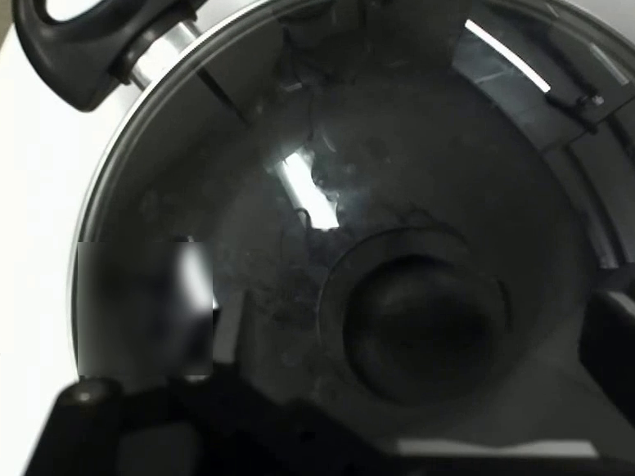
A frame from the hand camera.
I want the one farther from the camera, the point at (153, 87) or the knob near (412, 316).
The point at (153, 87).
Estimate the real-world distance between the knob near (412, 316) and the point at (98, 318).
14.3 centimetres.
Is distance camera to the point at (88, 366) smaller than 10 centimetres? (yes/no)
No.
